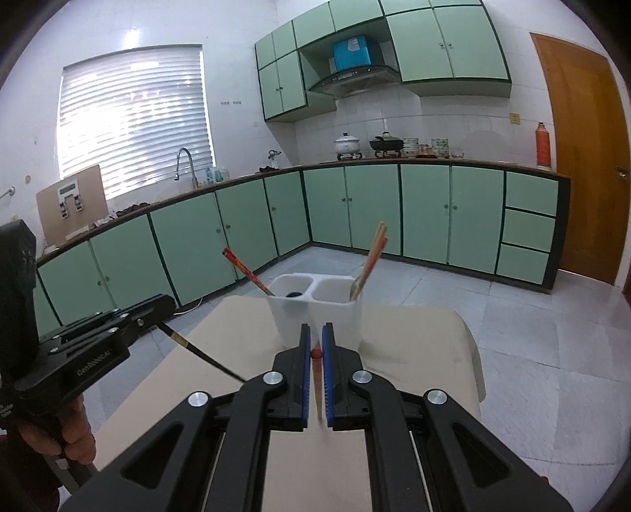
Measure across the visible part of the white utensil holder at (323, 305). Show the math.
Actual size ≈ 14.1 cm
Edge pixels: (271, 310), (361, 312)
Size in pixels = sqrt((361 - 271)^2 + (312 - 310)^2) = 90 px
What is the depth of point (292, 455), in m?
0.236
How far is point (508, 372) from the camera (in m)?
0.718
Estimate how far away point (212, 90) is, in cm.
171.7
